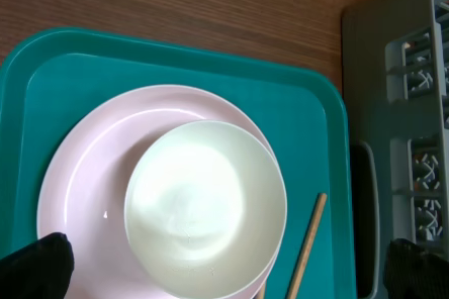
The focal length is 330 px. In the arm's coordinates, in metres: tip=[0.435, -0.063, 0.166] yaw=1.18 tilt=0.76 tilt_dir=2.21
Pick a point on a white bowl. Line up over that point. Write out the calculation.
White bowl: pixel (206, 198)
Going straight down, the gripper lands at: (132, 217)
Error right in the picture ≈ 0.062 m
Error up in the picture ≈ 0.013 m
Picture right, in the arm's axes = (cos(yaw), sin(yaw)) = (cos(1.18), sin(1.18)) = (0.381, 0.925)
Picture up, in the arm's axes = (-sin(yaw), cos(yaw)) = (-0.925, 0.381)
Move = error right × picture right + error up × picture up = 0.062 × (0.381, 0.925) + 0.013 × (-0.925, 0.381) = (0.012, 0.062) m
Goal = tip + move = (0.435, -0.063) + (0.012, 0.062) = (0.447, -0.001) m
Length of the move = √(0.012² + 0.062²) = 0.063 m
Lined up already (within 0.02 m)? 0.063 ≥ 0.02, so no
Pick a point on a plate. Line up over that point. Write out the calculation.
Plate: pixel (105, 143)
Going straight down, the gripper lands at: (132, 217)
Error right in the picture ≈ -0.019 m
Error up in the picture ≈ 0.052 m
Picture right, in the arm's axes = (cos(yaw), sin(yaw)) = (cos(1.18), sin(1.18)) = (0.381, 0.925)
Picture up, in the arm's axes = (-sin(yaw), cos(yaw)) = (-0.925, 0.381)
Move = error right × picture right + error up × picture up = -0.019 × (0.381, 0.925) + 0.052 × (-0.925, 0.381) = (-0.055, 0.002) m
Goal = tip + move = (0.435, -0.063) + (-0.055, 0.002) = (0.380, -0.061) m
Length of the move = √((-0.055)² + 0.002²) = 0.055 m
Lined up already (within 0.02 m)? 0.055 ≥ 0.02, so no
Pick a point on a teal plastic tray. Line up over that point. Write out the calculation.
Teal plastic tray: pixel (72, 67)
Going straight down, the gripper lands at: (132, 217)
Error right in the picture ≈ -0.046 m
Error up in the picture ≈ 0.109 m
Picture right, in the arm's axes = (cos(yaw), sin(yaw)) = (cos(1.18), sin(1.18)) = (0.381, 0.925)
Picture up, in the arm's axes = (-sin(yaw), cos(yaw)) = (-0.925, 0.381)
Move = error right × picture right + error up × picture up = -0.046 × (0.381, 0.925) + 0.109 × (-0.925, 0.381) = (-0.118, -0.001) m
Goal = tip + move = (0.435, -0.063) + (-0.118, -0.001) = (0.317, -0.064) m
Length of the move = √((-0.118)² + (-0.001)²) = 0.118 m
Lined up already (within 0.02 m)? 0.118 ≥ 0.02, so no
